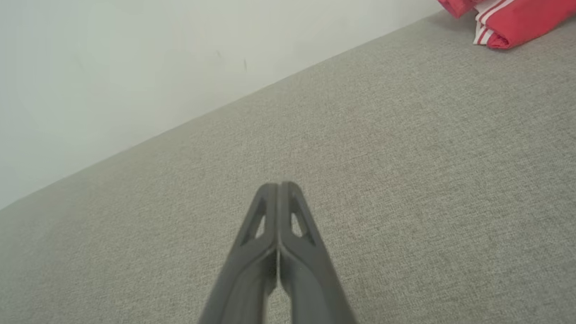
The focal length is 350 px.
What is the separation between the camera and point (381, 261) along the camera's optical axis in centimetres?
18.2

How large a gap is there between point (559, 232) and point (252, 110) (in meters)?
0.319

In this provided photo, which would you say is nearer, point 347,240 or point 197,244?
point 347,240

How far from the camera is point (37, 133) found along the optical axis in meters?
0.708

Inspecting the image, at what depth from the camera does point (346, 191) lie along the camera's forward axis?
230 millimetres

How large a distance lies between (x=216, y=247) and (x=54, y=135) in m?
0.647

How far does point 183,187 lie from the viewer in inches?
12.70

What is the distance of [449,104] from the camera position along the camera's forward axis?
0.259 m

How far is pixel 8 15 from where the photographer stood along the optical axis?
1.960 feet

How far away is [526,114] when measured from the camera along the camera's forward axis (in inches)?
8.68

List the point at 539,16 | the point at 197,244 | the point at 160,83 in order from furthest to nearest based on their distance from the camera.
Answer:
1. the point at 160,83
2. the point at 539,16
3. the point at 197,244

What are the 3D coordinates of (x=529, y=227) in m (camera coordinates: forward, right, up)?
(0.165, 0.118, -0.032)

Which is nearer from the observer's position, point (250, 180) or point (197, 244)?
point (197, 244)

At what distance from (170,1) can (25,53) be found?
0.948 ft

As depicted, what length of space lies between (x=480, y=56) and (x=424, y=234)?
19.3cm

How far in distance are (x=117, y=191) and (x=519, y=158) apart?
36.9 centimetres

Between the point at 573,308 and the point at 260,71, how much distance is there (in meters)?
0.585

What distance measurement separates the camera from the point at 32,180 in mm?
767

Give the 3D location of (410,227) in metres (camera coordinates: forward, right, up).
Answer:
(0.190, 0.068, -0.036)

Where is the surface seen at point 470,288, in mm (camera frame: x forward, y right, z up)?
(155, 85, -58)

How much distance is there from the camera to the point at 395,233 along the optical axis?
192 mm

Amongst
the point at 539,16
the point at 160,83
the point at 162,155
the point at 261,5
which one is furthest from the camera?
the point at 160,83

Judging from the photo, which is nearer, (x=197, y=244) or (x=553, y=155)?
(x=553, y=155)
